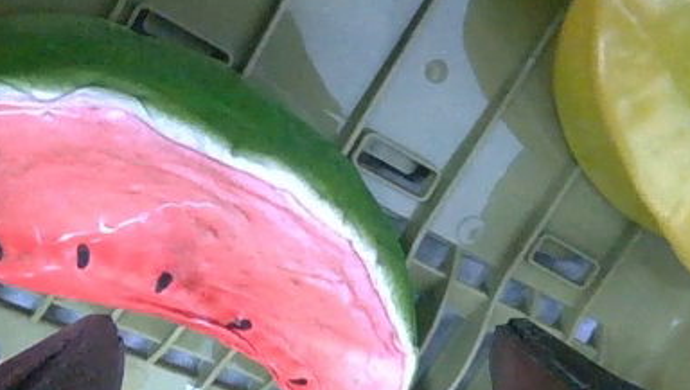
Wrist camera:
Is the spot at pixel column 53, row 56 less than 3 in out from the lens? no
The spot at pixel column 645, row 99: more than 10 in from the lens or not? no
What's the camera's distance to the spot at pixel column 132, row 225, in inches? 6.2 in
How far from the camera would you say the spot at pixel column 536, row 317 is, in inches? 9.4 in
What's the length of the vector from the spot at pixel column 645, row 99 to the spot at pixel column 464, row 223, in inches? 2.5 in
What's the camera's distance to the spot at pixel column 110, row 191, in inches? 5.9 in
